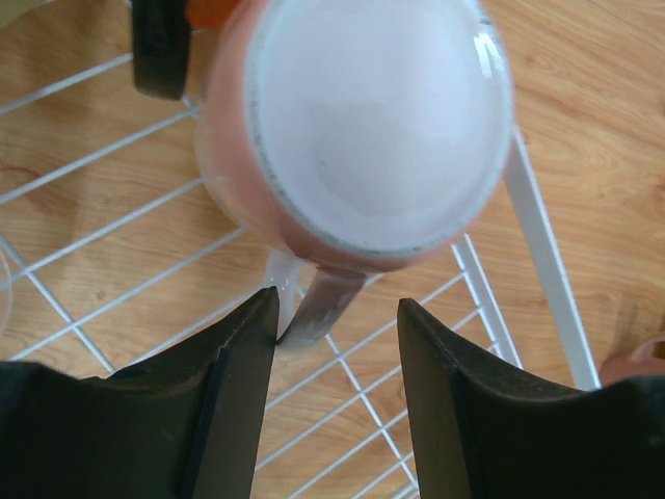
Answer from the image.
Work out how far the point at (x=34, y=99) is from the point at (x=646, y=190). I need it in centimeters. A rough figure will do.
42 centimeters
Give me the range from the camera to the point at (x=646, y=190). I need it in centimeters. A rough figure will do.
34 centimeters
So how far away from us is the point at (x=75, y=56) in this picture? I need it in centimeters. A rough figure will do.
18 centimeters
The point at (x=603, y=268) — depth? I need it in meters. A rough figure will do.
0.33 meters
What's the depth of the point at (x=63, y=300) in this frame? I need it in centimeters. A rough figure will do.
20 centimeters
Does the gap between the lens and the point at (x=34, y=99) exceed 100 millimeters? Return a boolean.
true
